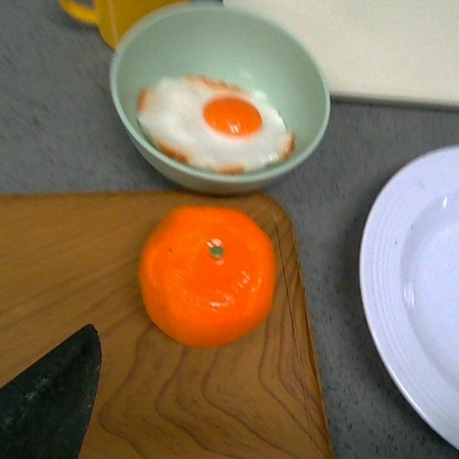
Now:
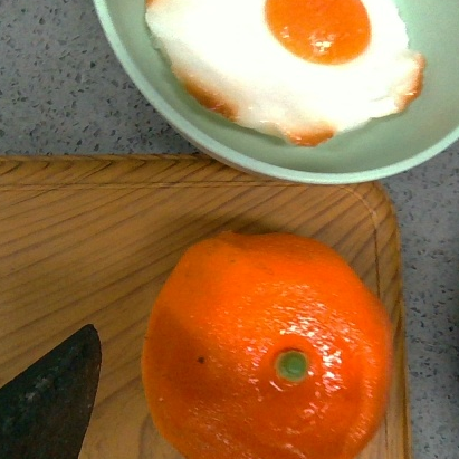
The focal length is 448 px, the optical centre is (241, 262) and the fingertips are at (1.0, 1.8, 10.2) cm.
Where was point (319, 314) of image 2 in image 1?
[232, 232]
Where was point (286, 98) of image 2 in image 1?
[216, 152]
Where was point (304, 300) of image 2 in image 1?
[224, 226]
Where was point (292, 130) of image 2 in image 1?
[220, 167]
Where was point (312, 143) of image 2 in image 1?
[231, 174]
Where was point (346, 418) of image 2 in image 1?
[250, 282]
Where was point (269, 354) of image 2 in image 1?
[205, 246]
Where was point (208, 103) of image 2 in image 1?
[172, 156]
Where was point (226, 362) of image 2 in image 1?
[182, 251]
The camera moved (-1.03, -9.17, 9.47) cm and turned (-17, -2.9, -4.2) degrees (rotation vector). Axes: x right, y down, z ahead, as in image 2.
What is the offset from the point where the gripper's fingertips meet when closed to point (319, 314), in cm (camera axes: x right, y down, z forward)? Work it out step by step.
In image 1: (232, 232)
Lens distortion: small
With the camera's turn undone = (232, 232) rotated by (17, 2.9, 4.2) degrees = (262, 92)
Parallax in y = 92 − 314 = -222 px
Pixels from centre = 92 − 262 = -170 px
Depth = (focal length × move down − pixels from centre × move ahead) ÷ parallax = (448 × (-9.17) − (-170) × 9.47) ÷ (-222) = (-4108.16 − (-1609.9)) ÷ (-222) = -2498.26 ÷ (-222) = 11.3 cm
Right of the camera = (x − centre x) × depth ÷ focal length = (319 − 241) × 11.3 ÷ 448 = 2.0 cm
Down from the camera = (y − centre y) × depth ÷ focal length = (314 − 262) × 11.3 ÷ 448 = 1.3 cm
Offset = (right, down, depth) − fingertips = (2.0, 1.3, 11.3) − (1.0, 1.8, 10.2) = (1.0, -0.5, 1.1) cm
Between the fingers? maybe
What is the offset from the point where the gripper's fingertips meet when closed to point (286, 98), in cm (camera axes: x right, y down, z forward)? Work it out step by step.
In image 1: (216, 152)
Lens distortion: small
With the camera's turn undone = (216, 152) rotated by (17, 2.9, 4.2) degrees = (252, -6)
Parallax in y = -6 − 98 = -104 px
Pixels from centre = -6 − 262 = -268 px
Depth = (focal length × move down − pixels from centre × move ahead) ÷ parallax = (448 × (-9.17) − (-268) × 9.47) ÷ (-104) = (-4108.16 − (-2537.96)) ÷ (-104) = -1570.2 ÷ (-104) = 15.1 cm
Right of the camera = (x − centre x) × depth ÷ focal length = (286 − 241) × 15.1 ÷ 448 = 1.5 cm
Down from the camera = (y − centre y) × depth ÷ focal length = (98 − 262) × 15.1 ÷ 448 = -5.5 cm
Offset = (right, down, depth) − fingertips = (1.5, -5.5, 15.1) − (1.0, 1.8, 10.2) = (0.5, -7.3, 4.9) cm
Between the fingers? no
